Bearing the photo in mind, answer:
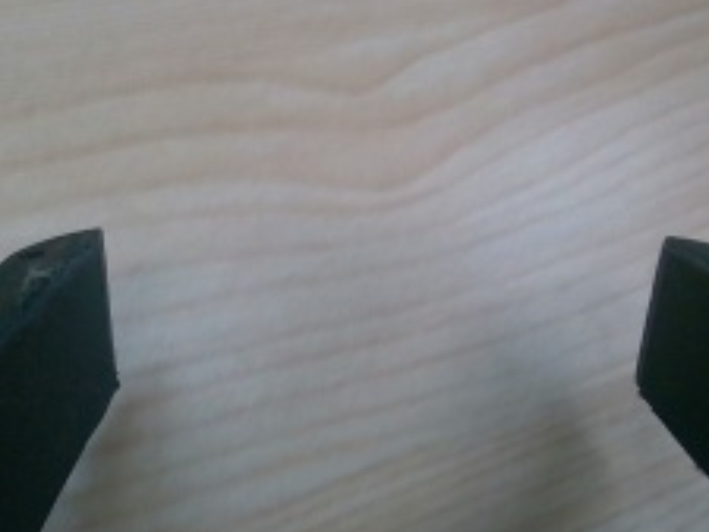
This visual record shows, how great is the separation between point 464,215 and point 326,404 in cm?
4.4

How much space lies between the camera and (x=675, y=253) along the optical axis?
0.298 feet

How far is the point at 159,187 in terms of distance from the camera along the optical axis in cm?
12.3

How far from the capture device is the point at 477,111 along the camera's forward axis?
0.460 ft

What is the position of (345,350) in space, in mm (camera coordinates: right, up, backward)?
(-2, -14, -110)

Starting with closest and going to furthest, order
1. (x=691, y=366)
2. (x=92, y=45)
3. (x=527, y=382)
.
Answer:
(x=691, y=366) → (x=527, y=382) → (x=92, y=45)

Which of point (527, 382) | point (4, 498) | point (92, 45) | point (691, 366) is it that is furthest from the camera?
point (92, 45)

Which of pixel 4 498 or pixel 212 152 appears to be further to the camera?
pixel 212 152

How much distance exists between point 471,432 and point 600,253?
43mm

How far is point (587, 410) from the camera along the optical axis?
110mm

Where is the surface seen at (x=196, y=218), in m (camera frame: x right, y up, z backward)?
(-0.028, 0.008, -0.120)

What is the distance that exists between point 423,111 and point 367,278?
0.04 meters

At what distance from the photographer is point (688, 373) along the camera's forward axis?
3.52 inches

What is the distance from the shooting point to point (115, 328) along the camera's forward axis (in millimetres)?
108

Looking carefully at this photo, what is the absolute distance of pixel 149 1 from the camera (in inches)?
5.79

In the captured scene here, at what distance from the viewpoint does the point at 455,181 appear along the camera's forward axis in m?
0.13

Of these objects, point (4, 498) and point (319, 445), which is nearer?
point (4, 498)

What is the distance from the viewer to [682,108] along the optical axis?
14.7 cm

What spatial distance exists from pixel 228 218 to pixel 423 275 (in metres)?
0.04

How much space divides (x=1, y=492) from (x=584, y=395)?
0.09 m

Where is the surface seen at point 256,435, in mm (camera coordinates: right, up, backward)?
(-15, -25, -102)

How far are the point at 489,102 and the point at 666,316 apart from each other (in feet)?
0.21

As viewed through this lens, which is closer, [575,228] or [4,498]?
[4,498]
